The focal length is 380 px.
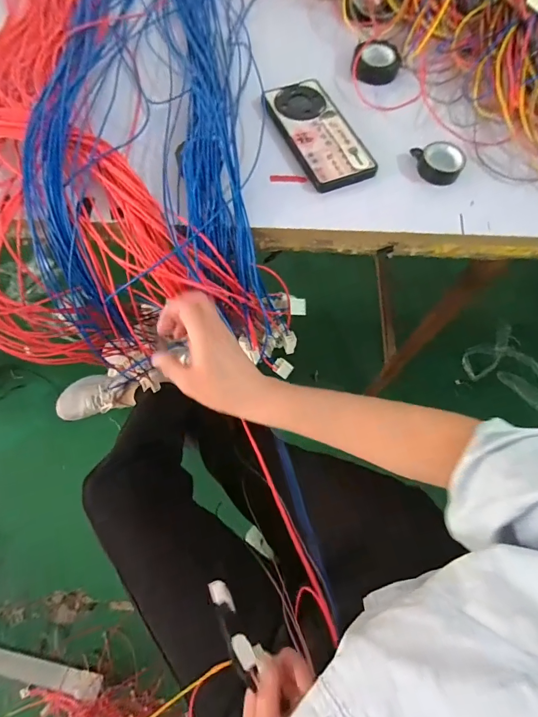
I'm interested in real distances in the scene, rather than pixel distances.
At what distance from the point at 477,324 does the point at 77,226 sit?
135.2 centimetres

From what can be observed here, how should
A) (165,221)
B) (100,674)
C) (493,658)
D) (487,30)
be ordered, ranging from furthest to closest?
(100,674)
(487,30)
(165,221)
(493,658)

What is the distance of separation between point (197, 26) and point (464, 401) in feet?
3.609

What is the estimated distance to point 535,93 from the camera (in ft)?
1.454

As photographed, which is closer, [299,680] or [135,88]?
[299,680]

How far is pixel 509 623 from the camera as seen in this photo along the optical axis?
0.222 meters

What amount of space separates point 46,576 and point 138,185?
1036mm

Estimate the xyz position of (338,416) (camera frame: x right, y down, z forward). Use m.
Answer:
(0.074, 0.061, 0.407)

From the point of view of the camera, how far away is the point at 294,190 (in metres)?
0.426

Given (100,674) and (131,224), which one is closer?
(131,224)

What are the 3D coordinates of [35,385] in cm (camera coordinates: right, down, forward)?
(-67.5, 7.7, 110.4)

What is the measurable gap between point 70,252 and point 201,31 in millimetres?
353

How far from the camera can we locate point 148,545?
20.56 inches

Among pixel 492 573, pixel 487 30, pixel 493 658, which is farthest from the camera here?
pixel 487 30

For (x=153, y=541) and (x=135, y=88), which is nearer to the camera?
(x=135, y=88)

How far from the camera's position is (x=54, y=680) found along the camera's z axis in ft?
2.802

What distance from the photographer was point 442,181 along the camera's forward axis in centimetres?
42.8

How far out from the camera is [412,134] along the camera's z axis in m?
0.452

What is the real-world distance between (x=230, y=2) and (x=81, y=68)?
0.239 meters

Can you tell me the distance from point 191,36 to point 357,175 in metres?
0.304

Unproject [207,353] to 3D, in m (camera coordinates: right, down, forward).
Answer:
(-0.060, -0.005, 0.378)

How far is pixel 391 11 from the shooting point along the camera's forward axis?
1.678ft

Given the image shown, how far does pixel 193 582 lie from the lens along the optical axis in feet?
1.687
